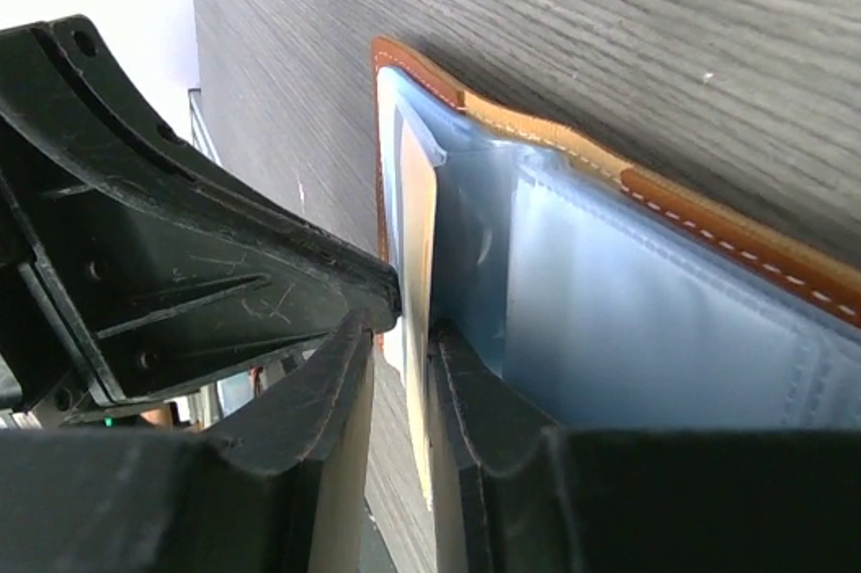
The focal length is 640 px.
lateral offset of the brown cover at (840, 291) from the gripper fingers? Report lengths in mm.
right 52 mm
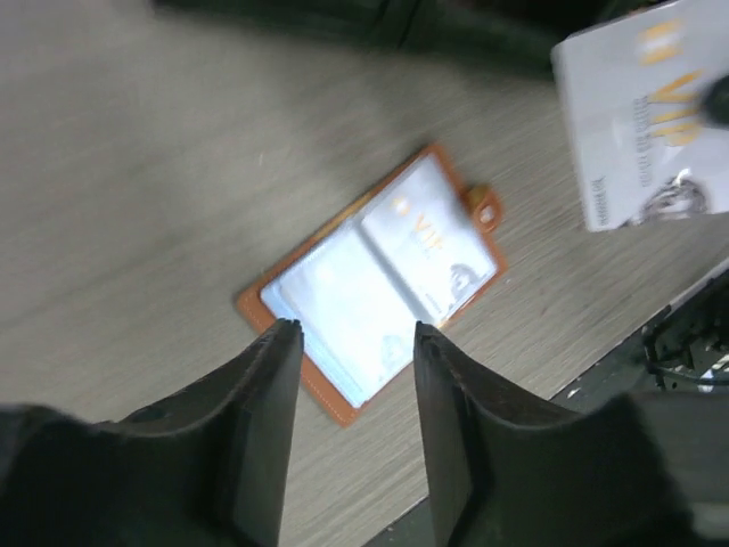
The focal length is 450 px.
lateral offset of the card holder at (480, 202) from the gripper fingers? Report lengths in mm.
right 75 mm
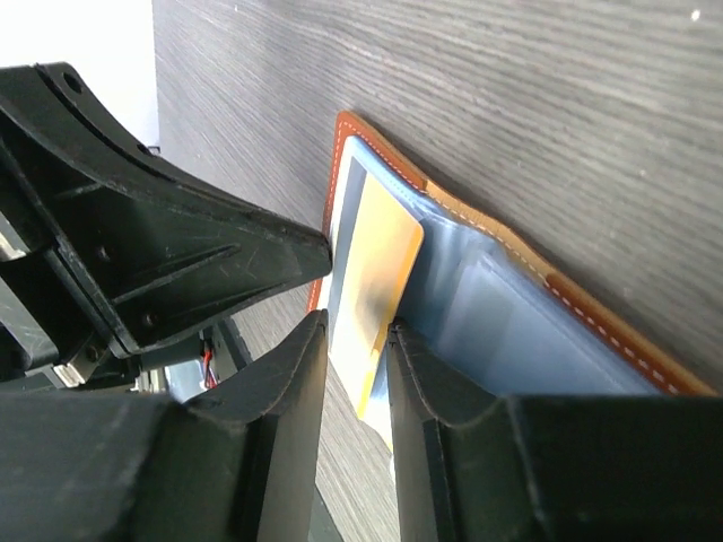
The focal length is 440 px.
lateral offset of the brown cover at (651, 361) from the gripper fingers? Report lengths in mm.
right 57 mm
